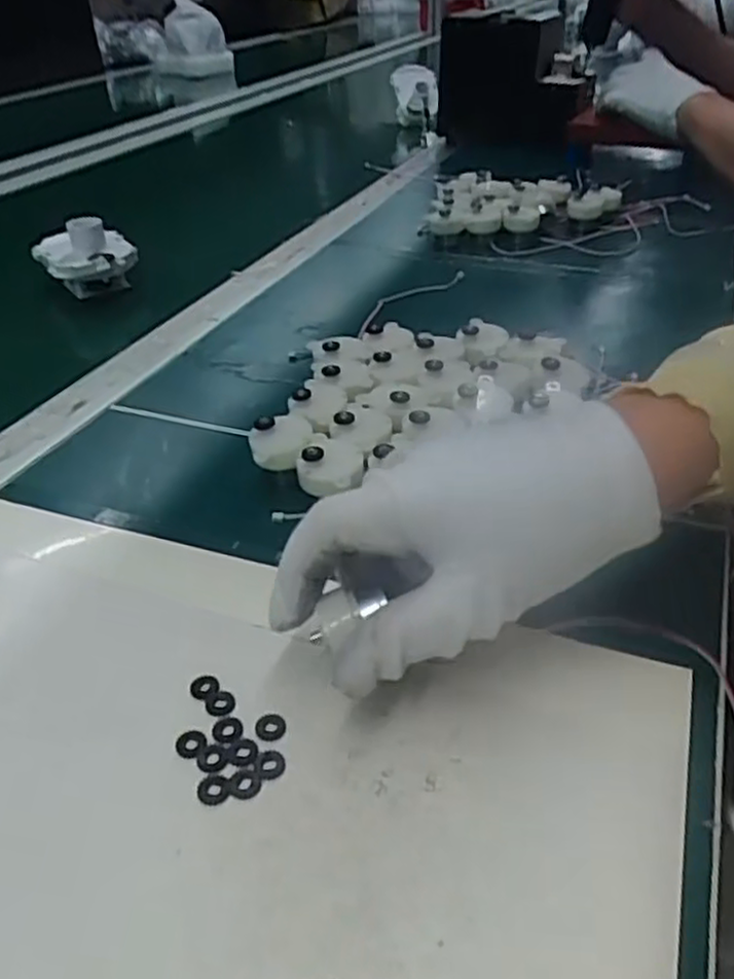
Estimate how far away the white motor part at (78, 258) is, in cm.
61.9
